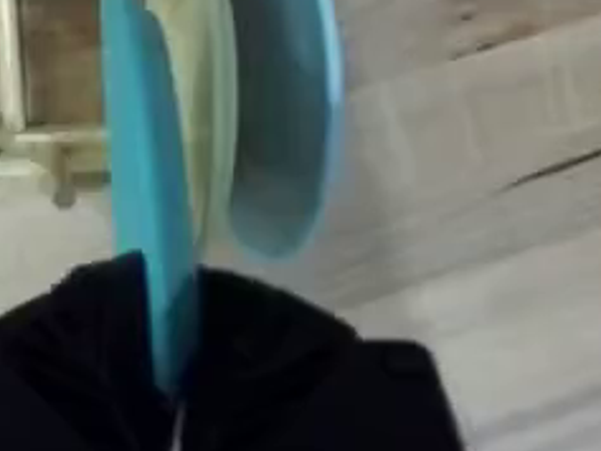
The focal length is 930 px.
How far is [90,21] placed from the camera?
33.1 cm

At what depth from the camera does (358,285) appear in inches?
15.70

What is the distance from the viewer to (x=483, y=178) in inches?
15.68

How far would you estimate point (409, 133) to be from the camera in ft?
1.254

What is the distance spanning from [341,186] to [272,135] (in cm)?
11.6

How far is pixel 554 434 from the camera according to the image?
453mm

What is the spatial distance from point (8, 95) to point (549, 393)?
0.908ft

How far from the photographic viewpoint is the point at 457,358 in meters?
0.424

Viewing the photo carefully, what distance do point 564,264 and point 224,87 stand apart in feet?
0.771

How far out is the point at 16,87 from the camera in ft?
1.059

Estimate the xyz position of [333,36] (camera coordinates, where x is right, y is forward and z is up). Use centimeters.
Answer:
(0.8, 23.7, 4.8)

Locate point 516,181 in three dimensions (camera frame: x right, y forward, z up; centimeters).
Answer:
(8.8, 40.2, 1.8)

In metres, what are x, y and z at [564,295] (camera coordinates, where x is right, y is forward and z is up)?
(0.113, 0.428, -0.031)

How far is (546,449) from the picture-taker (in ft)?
1.492

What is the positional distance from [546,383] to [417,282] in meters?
0.086

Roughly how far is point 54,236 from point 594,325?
0.799 ft

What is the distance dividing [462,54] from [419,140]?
0.122ft

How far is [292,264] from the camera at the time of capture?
0.387m
